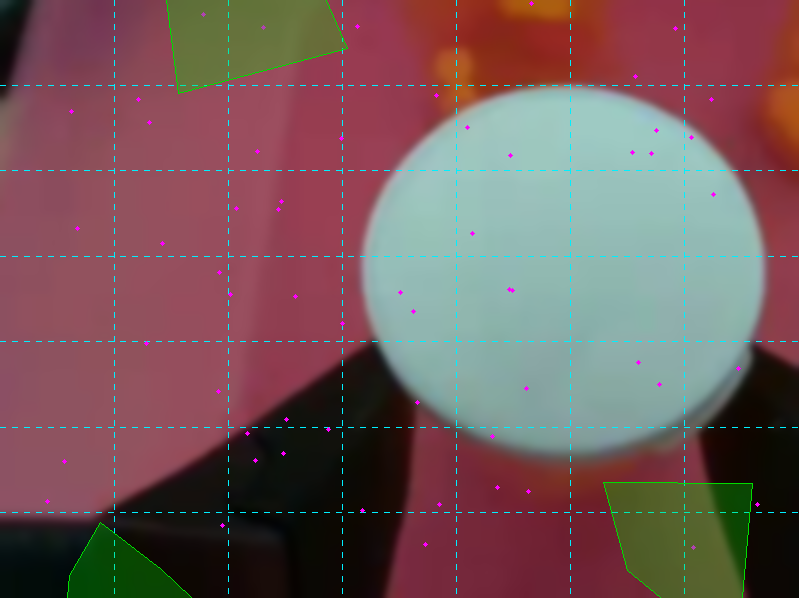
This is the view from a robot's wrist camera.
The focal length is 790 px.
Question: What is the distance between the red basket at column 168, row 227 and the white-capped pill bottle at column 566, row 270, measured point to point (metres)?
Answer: The straight-line distance between the red basket at column 168, row 227 and the white-capped pill bottle at column 566, row 270 is 0.111 metres.

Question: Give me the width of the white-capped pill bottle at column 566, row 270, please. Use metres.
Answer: From the image, the width of the white-capped pill bottle at column 566, row 270 is estimated at 0.039 metres.

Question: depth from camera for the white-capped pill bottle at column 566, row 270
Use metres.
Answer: From the lens, the white-capped pill bottle at column 566, row 270 is about 0.076 metres away.

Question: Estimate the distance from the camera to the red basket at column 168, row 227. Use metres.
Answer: From the viewpoint of this photo, the red basket at column 168, row 227 is 0.160 metres away.

